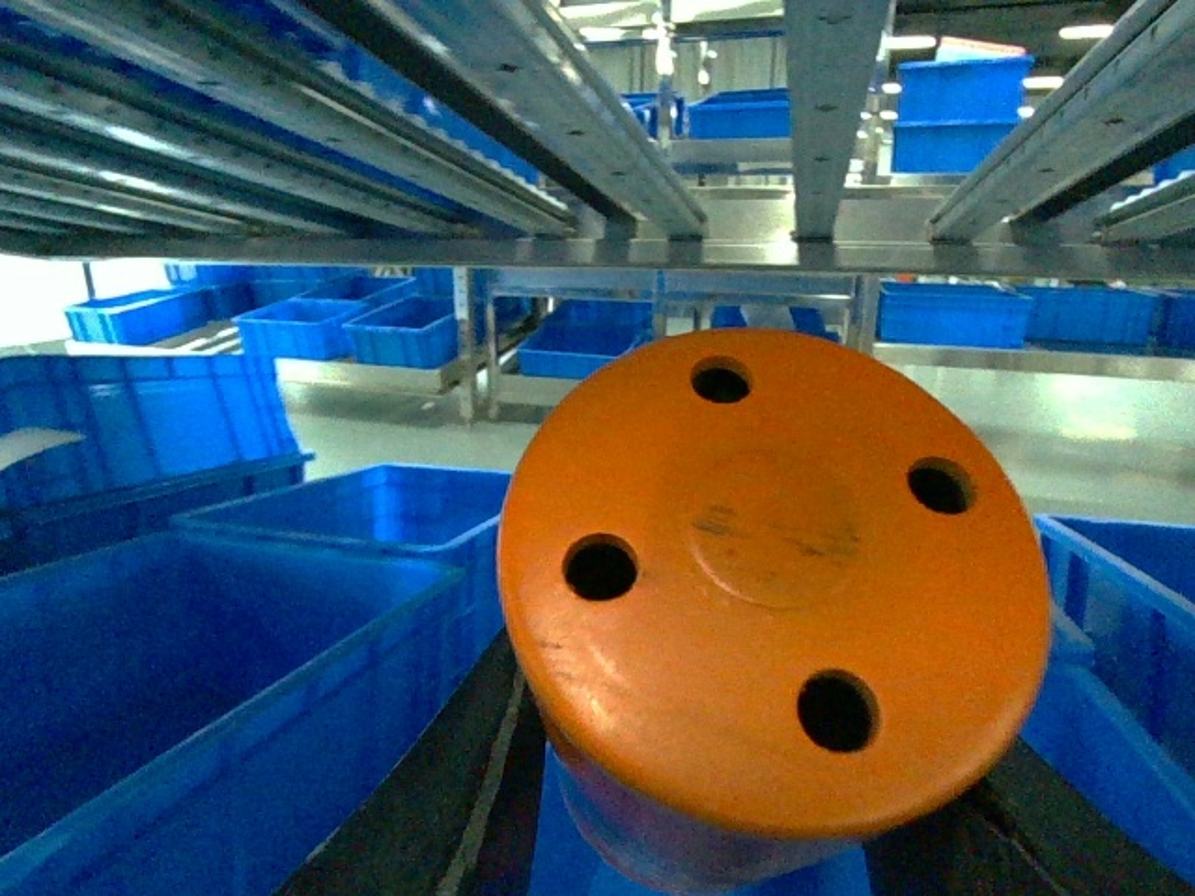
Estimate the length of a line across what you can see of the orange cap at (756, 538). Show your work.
Real size ≈ 4.6 cm
Endpoints: (687, 334), (860, 841)
Apparent size = sqrt((860 - 687)^2 + (841 - 334)^2) = 536 px
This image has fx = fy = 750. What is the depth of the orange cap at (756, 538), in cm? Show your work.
Distance = focal length * real size / apparent size = 750 * 4.6 / 536 = 6.4 cm
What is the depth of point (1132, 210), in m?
0.628
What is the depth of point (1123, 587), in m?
0.693
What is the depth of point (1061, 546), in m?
0.853
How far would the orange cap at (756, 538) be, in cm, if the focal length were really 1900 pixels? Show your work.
Distance = focal length * real size / apparent size = 1900 * 4.6 / 536 = 16.3 cm
